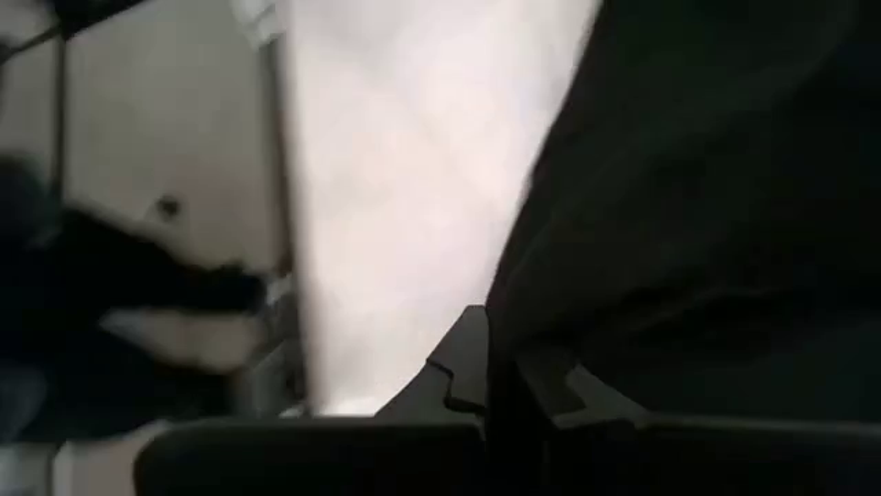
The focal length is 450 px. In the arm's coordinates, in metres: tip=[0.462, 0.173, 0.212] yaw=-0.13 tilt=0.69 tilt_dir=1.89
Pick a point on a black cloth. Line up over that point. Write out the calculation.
Black cloth: pixel (516, 324)
Spot straight below the gripper: (565, 351)
Offset right in the picture ≈ 0.010 m (as if seen from straight overhead; perspective puts the point's pixel left of the landing spot)
Offset up in the picture ≈ -0.001 m
Picture right, in the arm's axes = (cos(yaw), sin(yaw)) = (cos(-0.13), sin(-0.13)) = (0.992, -0.130)
Picture up, in the arm's axes = (-sin(yaw), cos(yaw)) = (0.130, 0.992)
Move = offset right × picture right + offset up × picture up = 0.010 × (0.992, -0.130) + (-0.001) × (0.130, 0.992) = (0.010, -0.002) m
New position = tip + move = (0.462, 0.173) + (0.010, -0.002) = (0.472, 0.171) m
Length of the move = √(0.010² + (-0.002)²) = 0.010 m
Lined up before moving (within 0.02 m)? 0.010 < 0.02, so yes
